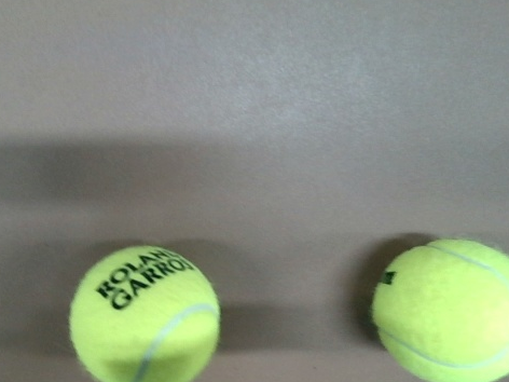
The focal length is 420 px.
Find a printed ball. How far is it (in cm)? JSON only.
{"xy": [143, 319], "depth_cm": 16.6}
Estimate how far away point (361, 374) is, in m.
0.240
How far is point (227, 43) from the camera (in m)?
0.191
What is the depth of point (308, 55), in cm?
19.3
